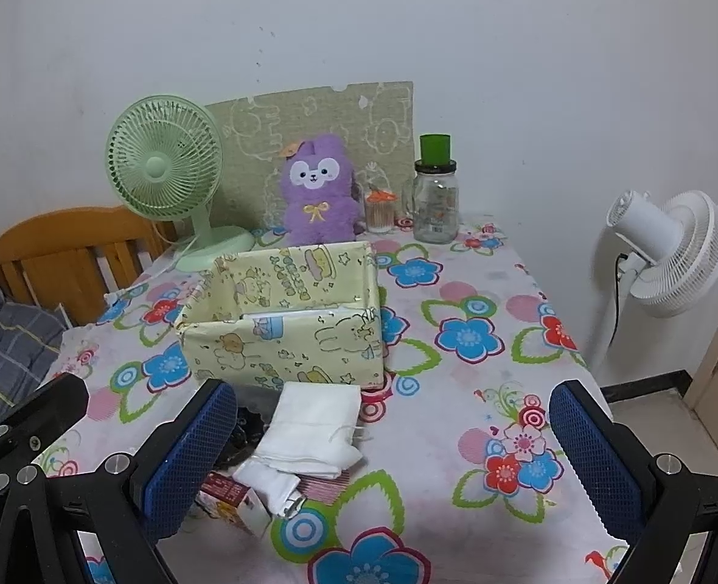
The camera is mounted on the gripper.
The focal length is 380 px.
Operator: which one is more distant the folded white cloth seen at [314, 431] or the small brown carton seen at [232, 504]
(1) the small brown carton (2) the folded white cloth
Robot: (2) the folded white cloth
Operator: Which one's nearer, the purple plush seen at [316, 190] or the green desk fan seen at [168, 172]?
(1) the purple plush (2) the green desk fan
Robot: (2) the green desk fan
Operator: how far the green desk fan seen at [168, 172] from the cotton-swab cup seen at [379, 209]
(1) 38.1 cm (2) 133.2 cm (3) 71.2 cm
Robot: (1) 38.1 cm
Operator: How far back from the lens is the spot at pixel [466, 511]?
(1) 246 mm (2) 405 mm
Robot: (1) 246 mm
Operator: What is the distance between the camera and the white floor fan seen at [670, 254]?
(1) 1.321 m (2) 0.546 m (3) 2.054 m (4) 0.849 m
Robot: (2) 0.546 m
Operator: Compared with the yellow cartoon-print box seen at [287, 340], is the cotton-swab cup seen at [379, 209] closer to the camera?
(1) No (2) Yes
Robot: (1) No
